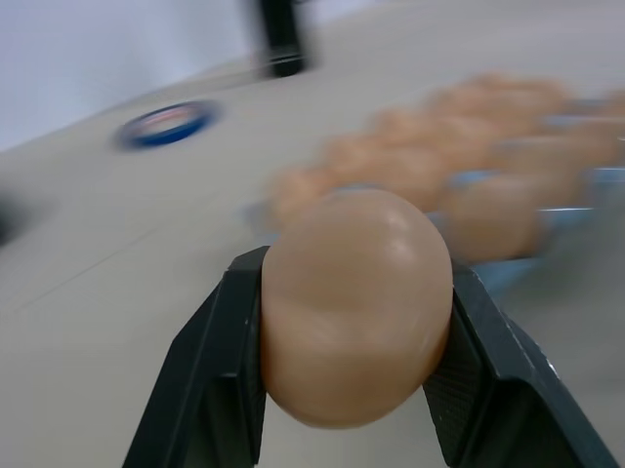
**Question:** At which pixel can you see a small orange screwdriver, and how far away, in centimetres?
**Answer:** no small orange screwdriver in view

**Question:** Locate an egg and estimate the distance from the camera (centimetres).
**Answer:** (356, 303), 6.4 centimeters

